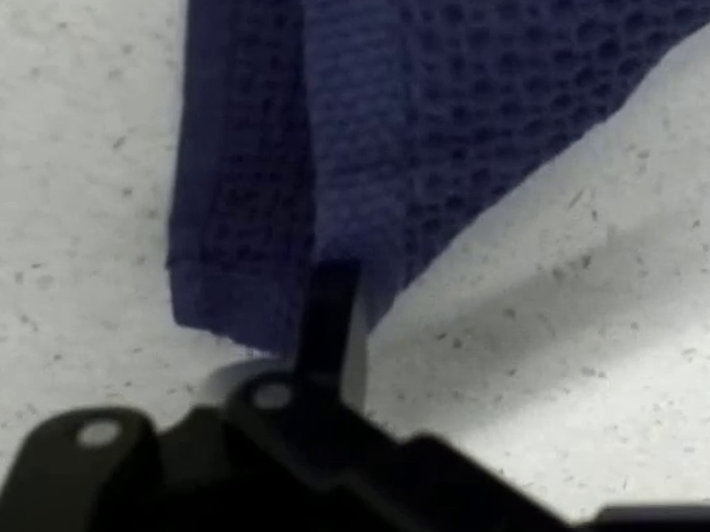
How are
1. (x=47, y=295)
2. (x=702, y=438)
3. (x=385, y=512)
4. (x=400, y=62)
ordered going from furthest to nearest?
(x=702, y=438) → (x=47, y=295) → (x=400, y=62) → (x=385, y=512)

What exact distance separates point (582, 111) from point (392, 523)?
0.085m

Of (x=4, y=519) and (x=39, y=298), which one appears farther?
(x=39, y=298)

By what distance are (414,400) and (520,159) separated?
0.079 metres

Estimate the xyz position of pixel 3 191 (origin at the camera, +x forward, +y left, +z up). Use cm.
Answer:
(16.5, 5.6, 1.2)

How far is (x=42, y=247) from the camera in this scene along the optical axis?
6.84 inches

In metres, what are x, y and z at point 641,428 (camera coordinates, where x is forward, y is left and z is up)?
(0.237, -0.070, -0.039)

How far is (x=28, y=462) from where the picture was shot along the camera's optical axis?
10.9 centimetres

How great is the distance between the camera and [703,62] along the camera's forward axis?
167 millimetres

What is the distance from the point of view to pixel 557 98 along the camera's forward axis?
150 millimetres

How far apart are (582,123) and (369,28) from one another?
0.037 meters

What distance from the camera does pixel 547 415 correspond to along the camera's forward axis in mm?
229

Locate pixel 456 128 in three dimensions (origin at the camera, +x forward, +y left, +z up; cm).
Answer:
(15.2, -1.6, 2.2)

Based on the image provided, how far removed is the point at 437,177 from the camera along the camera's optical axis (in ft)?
0.514

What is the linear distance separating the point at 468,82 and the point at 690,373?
0.111m

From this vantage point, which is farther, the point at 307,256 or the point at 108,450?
the point at 307,256

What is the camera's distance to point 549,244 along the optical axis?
0.192m

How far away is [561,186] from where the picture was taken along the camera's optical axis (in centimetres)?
18.3

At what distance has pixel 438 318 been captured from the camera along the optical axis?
0.202 m

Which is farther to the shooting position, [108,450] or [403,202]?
[403,202]

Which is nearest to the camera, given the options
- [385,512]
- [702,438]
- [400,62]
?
[385,512]

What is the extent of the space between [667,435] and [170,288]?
0.129m
